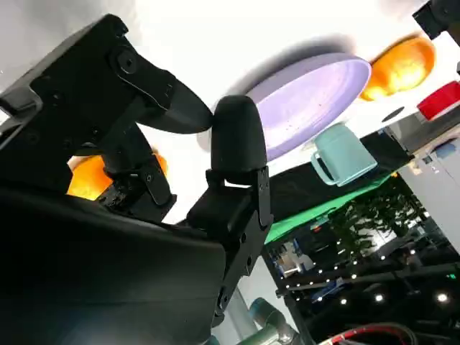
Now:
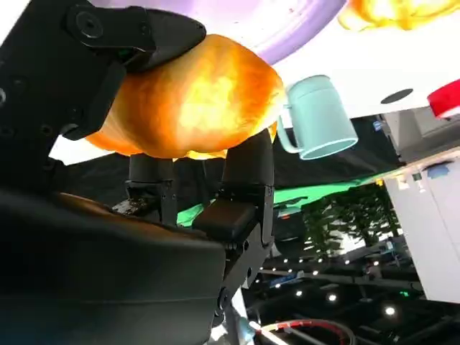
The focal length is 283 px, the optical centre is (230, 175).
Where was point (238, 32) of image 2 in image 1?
[288, 124]
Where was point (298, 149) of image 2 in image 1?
[335, 181]
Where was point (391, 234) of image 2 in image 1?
[419, 219]
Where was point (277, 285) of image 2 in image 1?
[319, 298]
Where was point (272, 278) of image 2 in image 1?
[312, 292]
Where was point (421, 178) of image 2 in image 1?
[432, 160]
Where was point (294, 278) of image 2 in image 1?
[334, 287]
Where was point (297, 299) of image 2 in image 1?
[344, 308]
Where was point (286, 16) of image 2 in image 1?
[317, 109]
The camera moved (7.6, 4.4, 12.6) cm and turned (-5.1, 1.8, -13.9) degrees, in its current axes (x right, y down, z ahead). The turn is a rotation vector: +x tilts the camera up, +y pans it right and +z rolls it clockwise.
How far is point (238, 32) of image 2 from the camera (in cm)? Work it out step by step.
Match in image 1: (288, 124)
Lens distortion: small
Corrected for the turn = (288, 124) rotated by (5.1, -1.8, 13.9) degrees = (294, 113)
Shift in y = 113 − 32 = 81 px
Pixels from centre = 113 − 175 = -62 px
Depth = (focal length × move down − pixels from centre × move ahead) / shift = (283 × 4.4 − (-62) × 12.6) / 81 = (1245.2 − (-781.2)) / 81 = 2026.4 / 81 = 25.0 cm
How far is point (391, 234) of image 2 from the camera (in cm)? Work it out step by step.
Match in image 1: (419, 219)
Lens distortion: small
Corrected for the turn = (419, 219) rotated by (5.1, -1.8, 13.9) degrees = (391, 234)
Shift in x = 391 − 391 = 0 px, too small to triangulate
Depth by eye ≈ 394.9 cm
